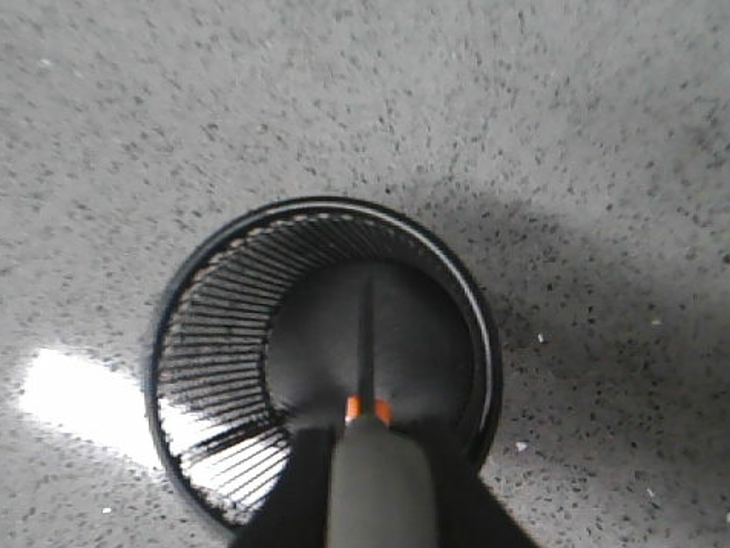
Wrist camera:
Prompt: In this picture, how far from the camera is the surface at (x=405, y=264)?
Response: 26.0 cm

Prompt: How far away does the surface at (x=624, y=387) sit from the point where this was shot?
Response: 26.5 cm

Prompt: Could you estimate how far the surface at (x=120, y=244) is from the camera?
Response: 29.6 cm

